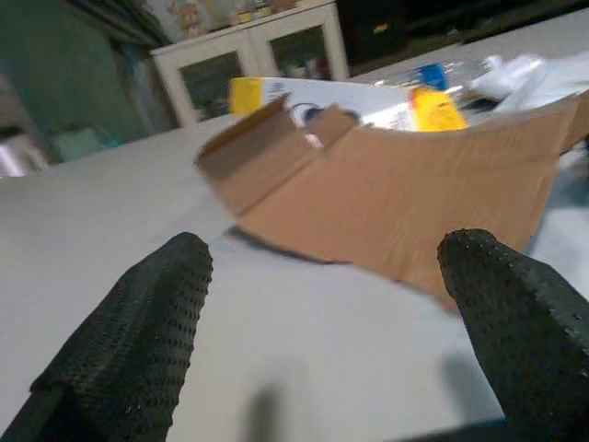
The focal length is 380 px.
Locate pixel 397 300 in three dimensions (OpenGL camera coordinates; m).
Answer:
(0.051, -0.041, -0.189)

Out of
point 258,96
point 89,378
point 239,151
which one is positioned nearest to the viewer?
point 89,378

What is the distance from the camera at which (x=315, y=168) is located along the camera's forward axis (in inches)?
11.78

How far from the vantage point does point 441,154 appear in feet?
0.851

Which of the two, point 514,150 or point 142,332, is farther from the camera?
point 514,150

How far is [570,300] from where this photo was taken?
6.2 cm

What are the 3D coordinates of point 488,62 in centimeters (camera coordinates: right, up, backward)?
(21.2, 17.3, -41.0)

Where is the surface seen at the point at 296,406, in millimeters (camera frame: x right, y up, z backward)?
(0, -78, -154)

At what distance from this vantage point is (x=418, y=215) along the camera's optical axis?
0.735 feet

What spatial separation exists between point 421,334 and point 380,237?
0.070m

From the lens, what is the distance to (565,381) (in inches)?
2.29

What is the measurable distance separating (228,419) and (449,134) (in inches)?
9.12

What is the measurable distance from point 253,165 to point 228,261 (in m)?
0.073

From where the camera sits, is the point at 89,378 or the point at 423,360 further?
the point at 423,360

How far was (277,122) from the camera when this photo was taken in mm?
299

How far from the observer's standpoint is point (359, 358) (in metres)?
0.166

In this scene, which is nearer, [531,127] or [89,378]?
[89,378]

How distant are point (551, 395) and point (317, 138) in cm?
26.9

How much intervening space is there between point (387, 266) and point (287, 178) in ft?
0.386

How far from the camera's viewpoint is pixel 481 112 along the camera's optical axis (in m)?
0.373

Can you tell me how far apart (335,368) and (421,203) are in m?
0.117

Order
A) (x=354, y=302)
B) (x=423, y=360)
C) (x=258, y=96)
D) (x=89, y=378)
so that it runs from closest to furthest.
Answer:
1. (x=89, y=378)
2. (x=423, y=360)
3. (x=354, y=302)
4. (x=258, y=96)

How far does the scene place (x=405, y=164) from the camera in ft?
0.884
